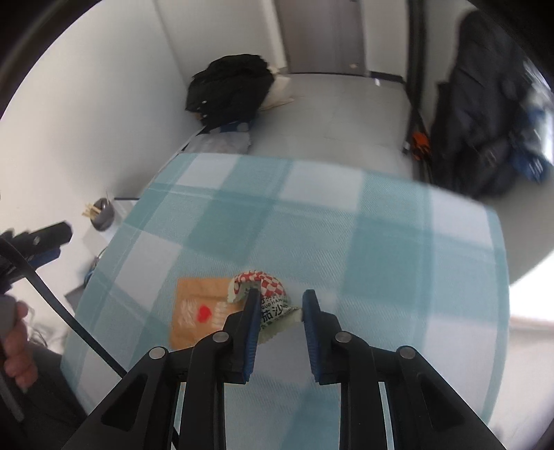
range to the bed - not in view
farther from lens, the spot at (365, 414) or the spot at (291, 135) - the spot at (291, 135)
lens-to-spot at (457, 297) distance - 11.8 cm
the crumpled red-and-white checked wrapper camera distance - 12.0 cm
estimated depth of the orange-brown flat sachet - 15.0 cm
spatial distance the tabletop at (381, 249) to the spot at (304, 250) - 6.1 cm
